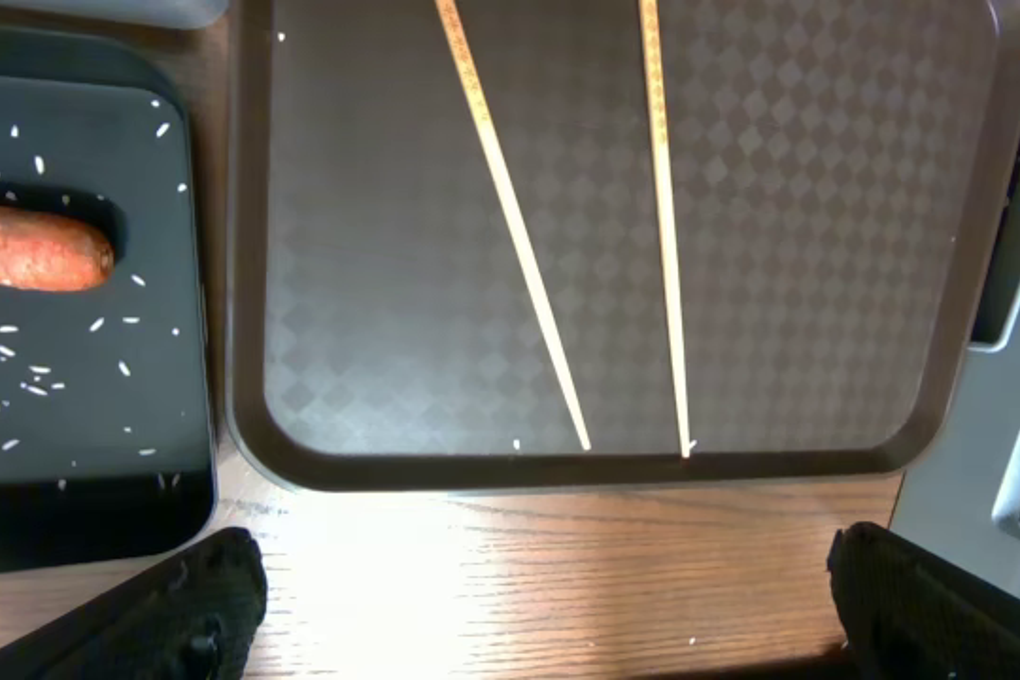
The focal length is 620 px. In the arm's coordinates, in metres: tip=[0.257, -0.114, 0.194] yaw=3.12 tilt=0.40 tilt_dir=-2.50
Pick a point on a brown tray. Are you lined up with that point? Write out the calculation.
Brown tray: at (847, 102)
Going straight down, the gripper lands at: (401, 324)
Gap right in the picture: about 0.239 m
Gap up in the picture: about 0.111 m
Picture right, in the arm's axes = (cos(yaw), sin(yaw)) = (cos(3.12), sin(3.12)) = (-1.000, 0.022)
Picture up, in the arm's axes = (-sin(yaw), cos(yaw)) = (-0.022, -1.000)
Move = gap right * picture right + gap up * picture up = 0.239 * (-1.000, 0.022) + 0.111 * (-0.022, -1.000) = (-0.241, -0.106) m
Target = tip + move = (0.257, -0.114) + (-0.241, -0.106) = (0.016, -0.220) m
Distance to move = sqrt((-0.241)^2 + (-0.106)^2) = 0.263 m
Lined up (within 0.02 m)? 0.263 >= 0.02, so no
